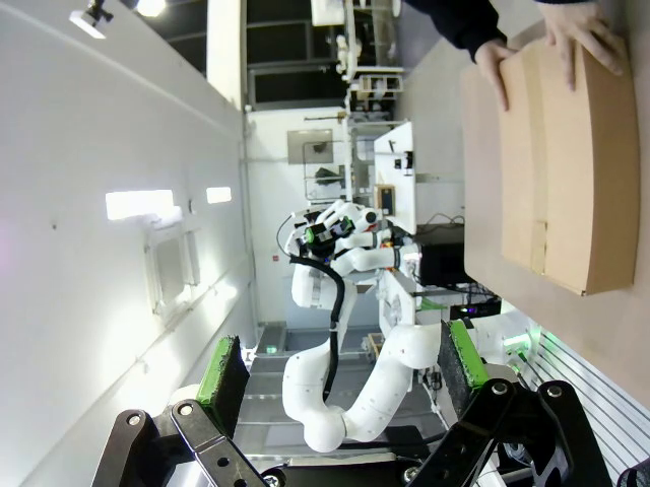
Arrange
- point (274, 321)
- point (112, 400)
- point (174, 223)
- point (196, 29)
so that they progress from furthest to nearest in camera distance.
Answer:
point (274, 321) → point (196, 29) → point (174, 223) → point (112, 400)

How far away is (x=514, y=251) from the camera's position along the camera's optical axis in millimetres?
588

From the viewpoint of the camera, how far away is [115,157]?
2.20 meters

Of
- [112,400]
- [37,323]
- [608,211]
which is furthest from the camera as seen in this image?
[112,400]

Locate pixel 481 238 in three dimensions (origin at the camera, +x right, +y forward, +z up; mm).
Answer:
(418, 929, 31)

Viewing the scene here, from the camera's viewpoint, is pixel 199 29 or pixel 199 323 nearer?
pixel 199 323

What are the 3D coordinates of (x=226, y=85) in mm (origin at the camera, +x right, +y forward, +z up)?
(-1428, 4860, 2390)

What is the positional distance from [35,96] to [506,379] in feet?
7.16

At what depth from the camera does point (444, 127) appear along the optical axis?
303.7cm

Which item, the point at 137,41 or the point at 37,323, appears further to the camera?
the point at 137,41

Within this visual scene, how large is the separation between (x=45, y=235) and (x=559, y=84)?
210.2cm

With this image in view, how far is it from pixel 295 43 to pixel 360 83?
1.70m

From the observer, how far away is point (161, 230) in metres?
2.87

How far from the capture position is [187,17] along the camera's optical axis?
4525 millimetres

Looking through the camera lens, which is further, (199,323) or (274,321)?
(274,321)

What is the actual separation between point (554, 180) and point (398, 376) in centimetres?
62.9

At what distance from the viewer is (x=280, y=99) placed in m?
5.47

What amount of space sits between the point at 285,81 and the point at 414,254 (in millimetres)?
4680

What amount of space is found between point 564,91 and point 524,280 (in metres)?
0.44

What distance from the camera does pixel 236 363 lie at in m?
0.13

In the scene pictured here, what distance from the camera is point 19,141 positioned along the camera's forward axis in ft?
4.28

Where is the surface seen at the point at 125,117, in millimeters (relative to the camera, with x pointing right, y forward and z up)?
(-1456, 2294, 972)

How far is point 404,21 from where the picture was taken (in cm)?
361.0
